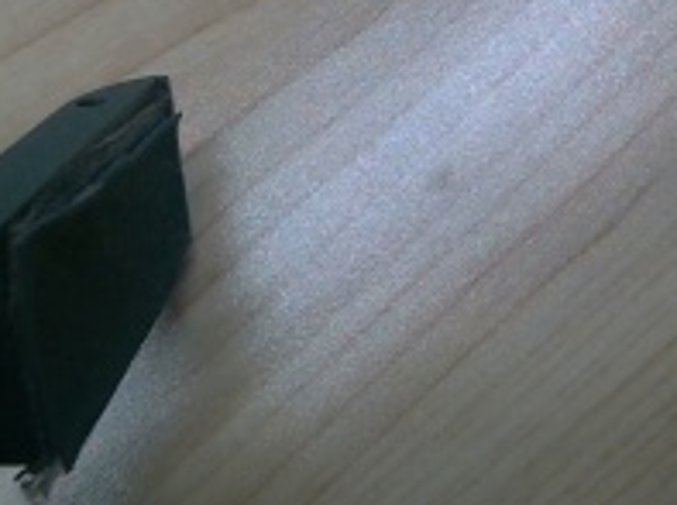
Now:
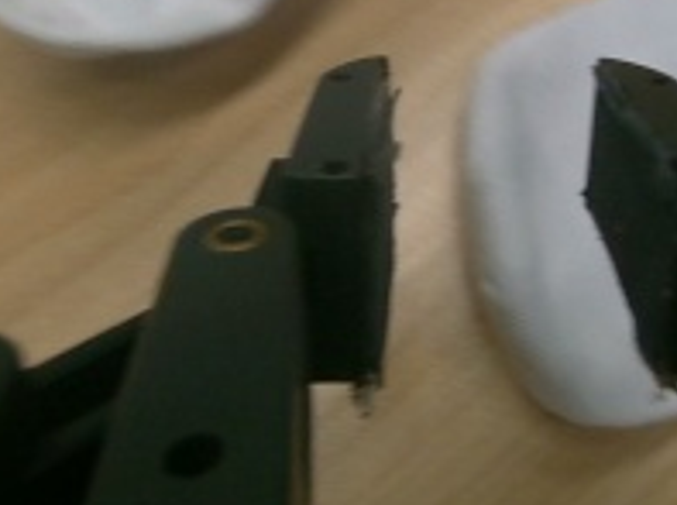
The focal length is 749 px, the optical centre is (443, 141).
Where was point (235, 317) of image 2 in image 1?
on the gripper
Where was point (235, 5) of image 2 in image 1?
out of view
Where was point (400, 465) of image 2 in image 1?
out of view
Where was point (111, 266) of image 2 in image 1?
out of view
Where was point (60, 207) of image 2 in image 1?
out of view
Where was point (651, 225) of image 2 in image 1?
on the gripper
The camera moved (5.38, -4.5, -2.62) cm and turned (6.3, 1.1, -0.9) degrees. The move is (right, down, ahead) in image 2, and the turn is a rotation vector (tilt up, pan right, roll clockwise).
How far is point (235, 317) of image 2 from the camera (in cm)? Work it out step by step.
Same point in image 1: it moves with the camera, so can't triangulate
Depth ~ 6.4 cm
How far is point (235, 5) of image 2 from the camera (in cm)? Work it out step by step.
Same point in image 1: out of view, so can't triangulate
Depth ~ 15.7 cm
